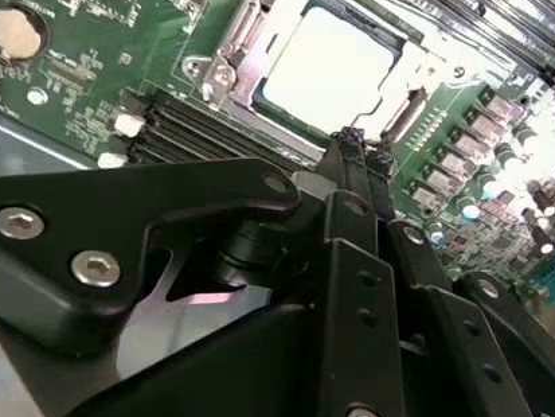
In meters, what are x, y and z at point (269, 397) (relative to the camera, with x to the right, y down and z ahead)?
(-0.001, 0.025, 0.070)

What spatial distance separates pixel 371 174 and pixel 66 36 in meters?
0.145

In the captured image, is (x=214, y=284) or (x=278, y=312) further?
(x=214, y=284)

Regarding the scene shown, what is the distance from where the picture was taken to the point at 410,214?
253 mm

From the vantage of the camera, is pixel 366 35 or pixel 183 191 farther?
pixel 366 35

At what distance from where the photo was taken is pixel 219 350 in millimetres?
74

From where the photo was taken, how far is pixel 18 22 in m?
0.211

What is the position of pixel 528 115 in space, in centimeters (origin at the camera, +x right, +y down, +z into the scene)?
(10.8, -4.0, 22.2)

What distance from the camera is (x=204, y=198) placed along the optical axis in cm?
9.7

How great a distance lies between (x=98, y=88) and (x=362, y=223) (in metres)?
0.159

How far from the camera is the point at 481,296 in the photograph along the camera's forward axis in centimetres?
11.1

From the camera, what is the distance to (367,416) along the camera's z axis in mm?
64

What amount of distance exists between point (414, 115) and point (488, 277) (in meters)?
0.112

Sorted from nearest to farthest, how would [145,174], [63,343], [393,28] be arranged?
[63,343], [145,174], [393,28]

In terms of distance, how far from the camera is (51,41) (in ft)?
0.719

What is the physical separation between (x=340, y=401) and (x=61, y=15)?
0.664 feet

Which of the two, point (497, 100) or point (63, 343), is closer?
point (63, 343)

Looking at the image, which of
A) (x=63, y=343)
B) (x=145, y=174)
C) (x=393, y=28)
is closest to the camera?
(x=63, y=343)

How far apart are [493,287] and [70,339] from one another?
0.089m

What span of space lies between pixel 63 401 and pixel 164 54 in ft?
0.579

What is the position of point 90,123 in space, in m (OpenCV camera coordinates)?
(-0.082, -0.037, 0.238)

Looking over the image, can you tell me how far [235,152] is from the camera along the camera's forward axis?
0.240 meters

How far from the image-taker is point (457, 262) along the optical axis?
26.8cm
